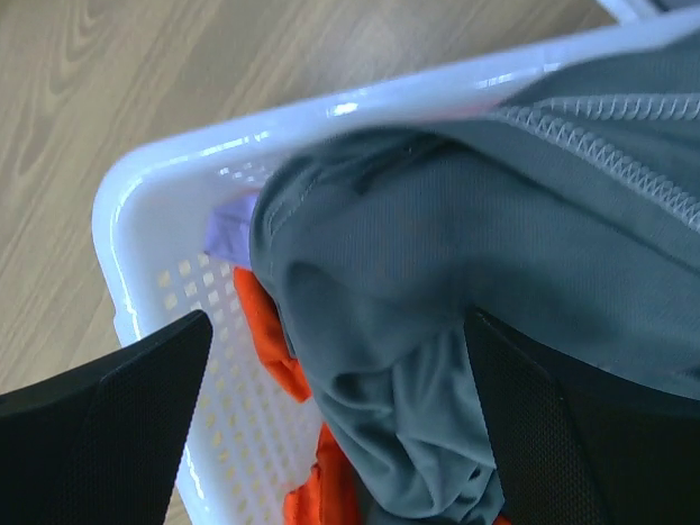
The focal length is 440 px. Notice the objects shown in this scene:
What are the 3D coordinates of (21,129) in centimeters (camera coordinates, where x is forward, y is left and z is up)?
(27.1, 20.3, 8.2)

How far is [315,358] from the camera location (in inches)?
6.69

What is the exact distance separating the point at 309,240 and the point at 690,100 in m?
0.12

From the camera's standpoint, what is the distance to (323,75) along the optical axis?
0.24 metres

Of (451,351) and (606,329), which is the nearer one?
(606,329)

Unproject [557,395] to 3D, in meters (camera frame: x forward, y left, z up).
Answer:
(0.082, -0.039, -0.025)

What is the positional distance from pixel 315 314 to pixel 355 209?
0.142ft

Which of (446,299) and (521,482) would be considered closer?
(521,482)

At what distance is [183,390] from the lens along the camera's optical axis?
0.13m

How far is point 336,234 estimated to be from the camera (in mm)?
148

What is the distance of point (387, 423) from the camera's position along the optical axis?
0.652ft

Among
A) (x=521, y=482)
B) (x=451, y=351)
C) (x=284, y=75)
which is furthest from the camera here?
(x=284, y=75)

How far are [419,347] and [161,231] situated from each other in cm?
11.7

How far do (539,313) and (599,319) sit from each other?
18 millimetres

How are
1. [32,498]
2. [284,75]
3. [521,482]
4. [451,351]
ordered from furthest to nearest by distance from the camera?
[284,75] → [451,351] → [521,482] → [32,498]

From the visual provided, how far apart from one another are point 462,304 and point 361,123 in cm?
7.0

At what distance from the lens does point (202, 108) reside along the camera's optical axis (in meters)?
0.26

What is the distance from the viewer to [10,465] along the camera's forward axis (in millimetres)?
64

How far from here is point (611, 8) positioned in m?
0.21

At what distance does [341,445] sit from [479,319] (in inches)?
4.29

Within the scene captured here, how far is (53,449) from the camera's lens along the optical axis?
0.239ft

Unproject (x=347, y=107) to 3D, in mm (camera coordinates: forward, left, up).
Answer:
(147, 1, 52)
